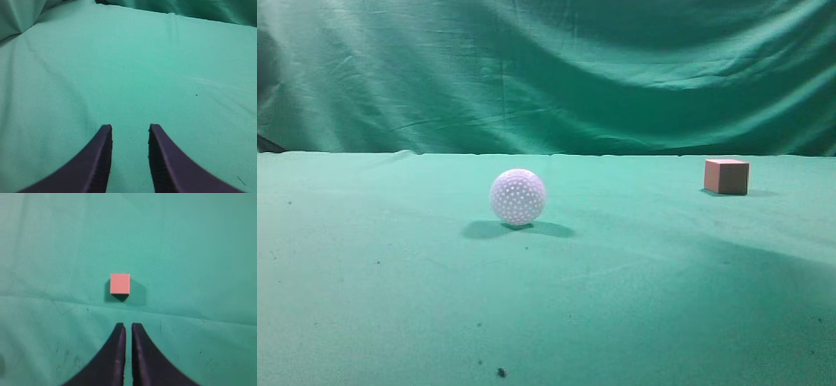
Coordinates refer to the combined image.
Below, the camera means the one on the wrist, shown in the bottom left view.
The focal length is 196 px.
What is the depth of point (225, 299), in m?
0.339
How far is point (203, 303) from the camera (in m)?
0.336
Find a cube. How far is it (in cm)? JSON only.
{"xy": [119, 283], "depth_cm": 30.5}
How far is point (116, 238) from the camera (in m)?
0.346
